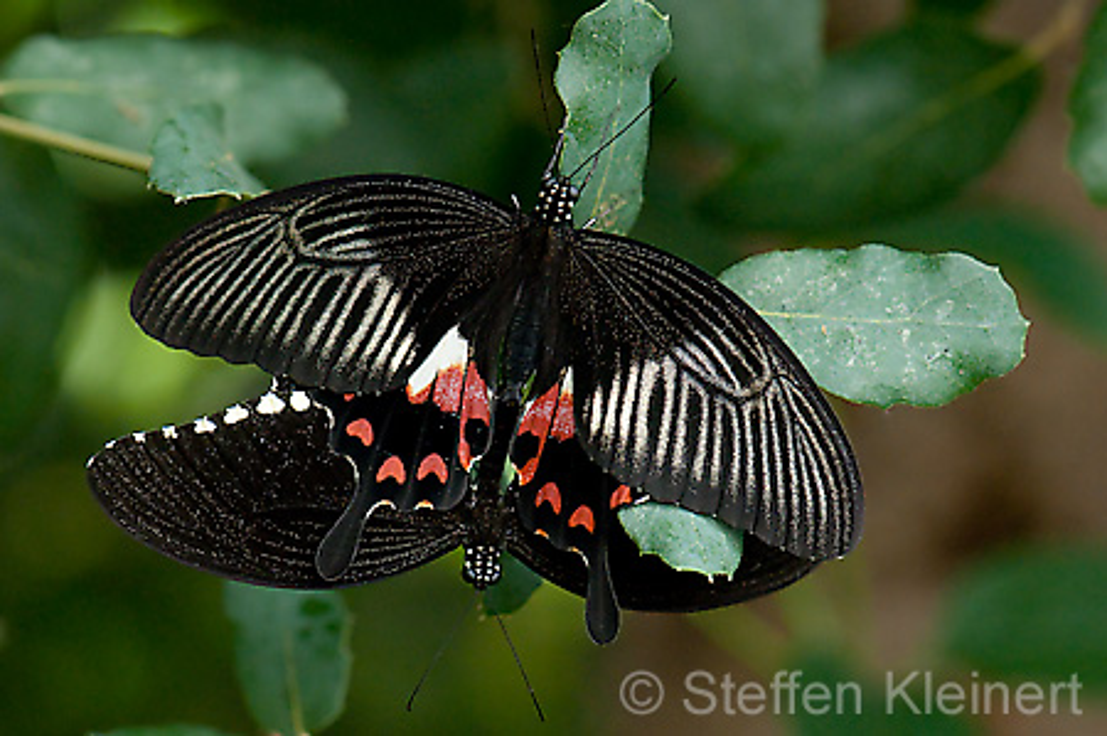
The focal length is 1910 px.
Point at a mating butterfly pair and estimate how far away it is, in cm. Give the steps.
Location: (473, 402)
Edge pixels: (134, 313), (849, 454)
Span in pixels = sqrt((849 - 134)^2 + (454 - 313)^2) = 729 px
True span: about 8.1 cm
Depth = focal length * true span / span in pixels = 1910 * 8.1 / 729 = 21.2 cm
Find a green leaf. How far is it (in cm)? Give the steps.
Location: (889, 131)
Edge pixels: (726, 220), (1024, 57)
Span in pixels = sqrt((1024 - 726)^2 + (220 - 57)^2) = 340 px
True span: about 5.0 cm
Depth = focal length * true span / span in pixels = 1910 * 5.0 / 340 = 28.1 cm
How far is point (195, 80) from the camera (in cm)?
26.8
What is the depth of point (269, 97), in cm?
26.5
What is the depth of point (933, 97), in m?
0.285
